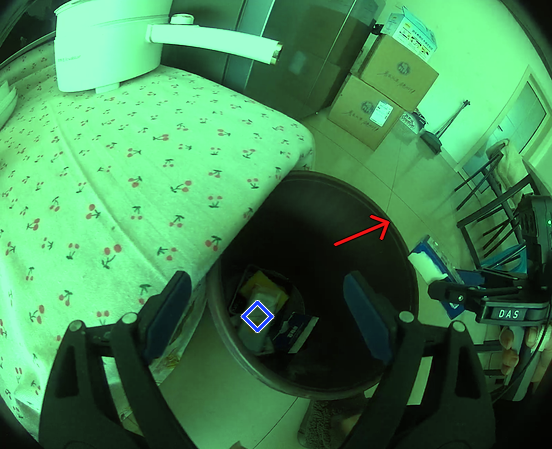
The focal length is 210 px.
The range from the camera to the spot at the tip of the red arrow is 0.265 m.
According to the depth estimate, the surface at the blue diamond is 0.339 m from the camera.
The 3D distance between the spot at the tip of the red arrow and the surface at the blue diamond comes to 0.259 m.
